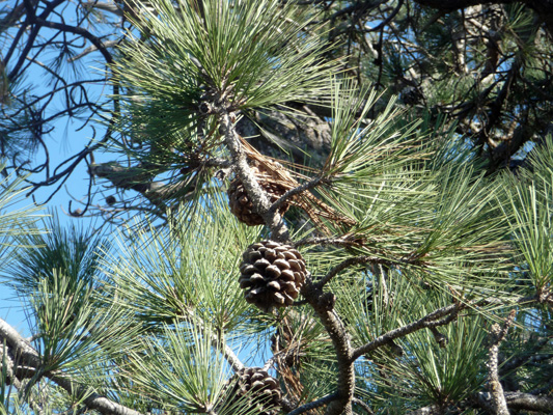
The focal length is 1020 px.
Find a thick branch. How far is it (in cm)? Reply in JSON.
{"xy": [411, 329], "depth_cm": 150.5}
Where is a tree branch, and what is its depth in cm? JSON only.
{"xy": [251, 181], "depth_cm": 149.6}
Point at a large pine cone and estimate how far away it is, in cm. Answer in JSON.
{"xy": [272, 274], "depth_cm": 139.4}
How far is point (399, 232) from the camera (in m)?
1.479
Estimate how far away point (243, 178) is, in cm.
149.7
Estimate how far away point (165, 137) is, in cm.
163.5
